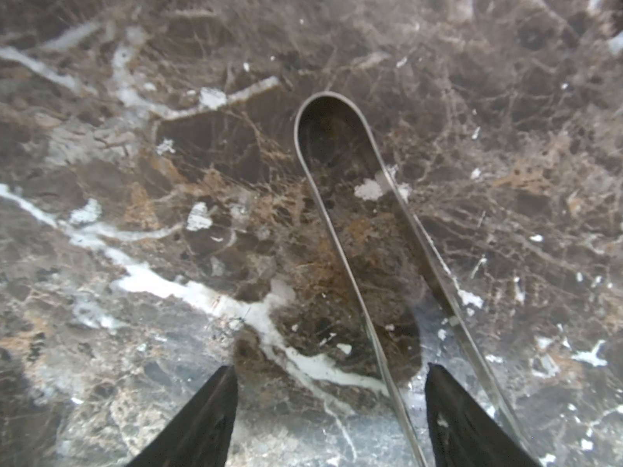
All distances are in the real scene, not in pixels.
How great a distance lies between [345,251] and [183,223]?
0.197ft

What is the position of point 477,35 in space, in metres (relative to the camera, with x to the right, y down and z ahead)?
(0.060, -0.067, 0.090)

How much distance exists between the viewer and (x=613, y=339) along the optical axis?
98 mm

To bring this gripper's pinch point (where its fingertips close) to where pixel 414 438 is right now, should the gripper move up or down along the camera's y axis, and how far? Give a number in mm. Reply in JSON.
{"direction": "down", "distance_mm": 28}

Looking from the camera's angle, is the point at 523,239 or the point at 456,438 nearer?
the point at 456,438

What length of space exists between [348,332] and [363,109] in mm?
78

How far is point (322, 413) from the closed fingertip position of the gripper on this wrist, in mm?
18

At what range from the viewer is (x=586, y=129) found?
0.299 ft

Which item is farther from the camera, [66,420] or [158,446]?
[66,420]

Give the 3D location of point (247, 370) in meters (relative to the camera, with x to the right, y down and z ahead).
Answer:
(-0.024, 0.049, 0.103)

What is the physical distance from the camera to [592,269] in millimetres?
96

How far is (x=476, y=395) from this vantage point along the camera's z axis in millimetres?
101

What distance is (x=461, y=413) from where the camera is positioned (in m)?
0.068

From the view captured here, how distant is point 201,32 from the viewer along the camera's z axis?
9.3cm

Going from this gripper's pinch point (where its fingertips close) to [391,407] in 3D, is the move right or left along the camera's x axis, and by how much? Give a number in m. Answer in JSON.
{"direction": "right", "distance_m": 0.025}

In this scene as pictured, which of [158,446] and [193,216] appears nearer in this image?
[158,446]

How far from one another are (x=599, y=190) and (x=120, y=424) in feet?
0.666

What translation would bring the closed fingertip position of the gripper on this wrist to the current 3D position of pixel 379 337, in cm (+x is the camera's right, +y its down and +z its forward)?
(1.9, -1.2, 0.5)

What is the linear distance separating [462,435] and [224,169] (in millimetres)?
106

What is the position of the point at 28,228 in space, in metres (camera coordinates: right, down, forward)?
(-0.100, -0.002, 0.100)

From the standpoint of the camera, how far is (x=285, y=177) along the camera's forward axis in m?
0.096

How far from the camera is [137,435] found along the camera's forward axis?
4.19 inches

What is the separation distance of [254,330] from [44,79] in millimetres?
108

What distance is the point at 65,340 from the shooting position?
10.4cm

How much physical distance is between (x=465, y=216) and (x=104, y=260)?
0.441ft
